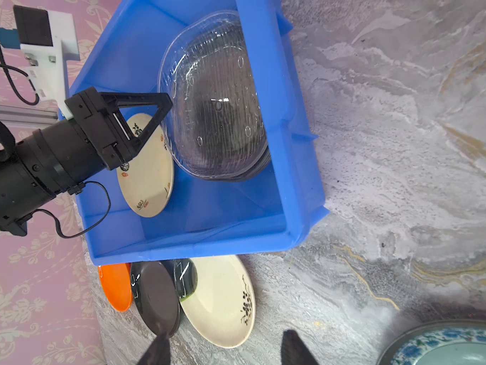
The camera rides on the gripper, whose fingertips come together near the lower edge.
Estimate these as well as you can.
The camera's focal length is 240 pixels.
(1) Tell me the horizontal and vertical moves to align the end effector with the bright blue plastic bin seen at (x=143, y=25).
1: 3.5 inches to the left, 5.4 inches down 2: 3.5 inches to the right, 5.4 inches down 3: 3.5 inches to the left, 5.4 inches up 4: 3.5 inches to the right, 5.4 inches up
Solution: 3
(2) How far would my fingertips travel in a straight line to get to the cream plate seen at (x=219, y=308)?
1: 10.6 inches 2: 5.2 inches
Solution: 1
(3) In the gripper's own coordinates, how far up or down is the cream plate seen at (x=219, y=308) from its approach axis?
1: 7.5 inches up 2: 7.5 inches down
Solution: 2
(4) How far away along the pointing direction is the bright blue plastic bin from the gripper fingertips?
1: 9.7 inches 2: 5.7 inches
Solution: 1
